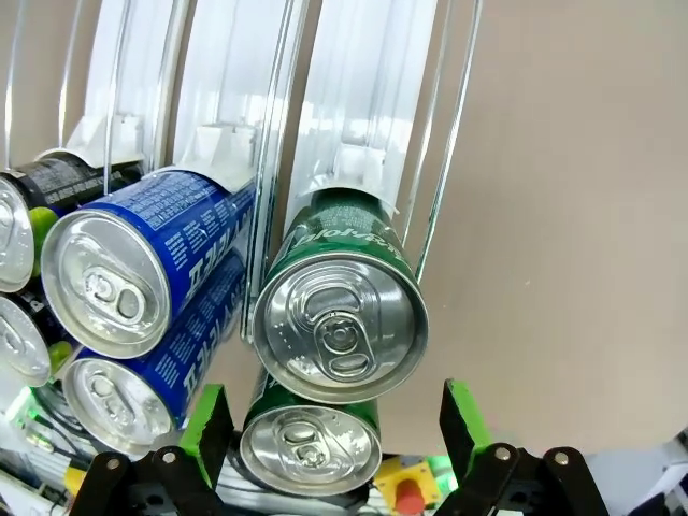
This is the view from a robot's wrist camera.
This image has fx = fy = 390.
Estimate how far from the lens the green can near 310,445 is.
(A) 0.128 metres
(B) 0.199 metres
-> (A) 0.128 metres
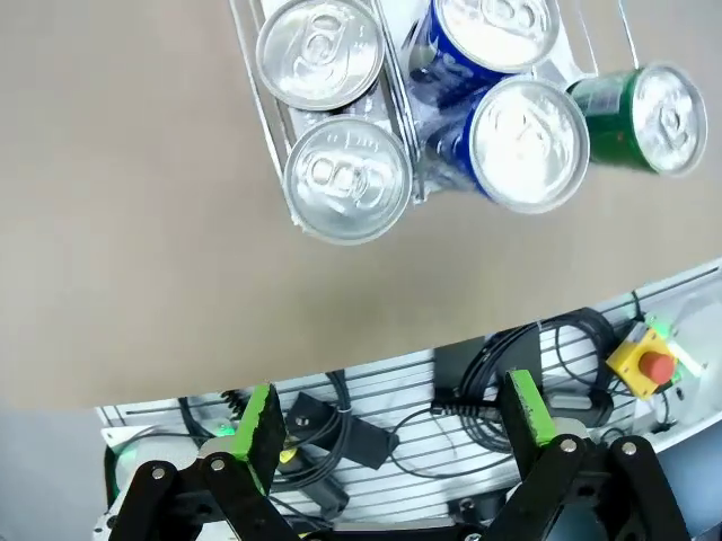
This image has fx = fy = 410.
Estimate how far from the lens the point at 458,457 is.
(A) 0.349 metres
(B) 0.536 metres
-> (B) 0.536 metres
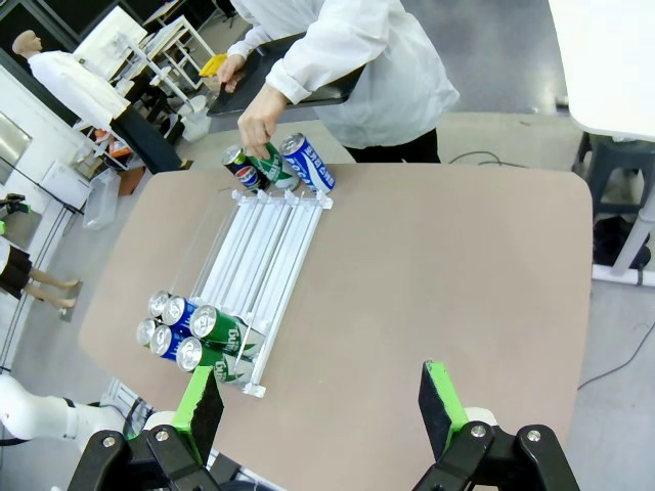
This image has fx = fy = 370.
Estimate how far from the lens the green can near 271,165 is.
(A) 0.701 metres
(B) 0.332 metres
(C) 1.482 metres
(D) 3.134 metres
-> (A) 0.701 metres
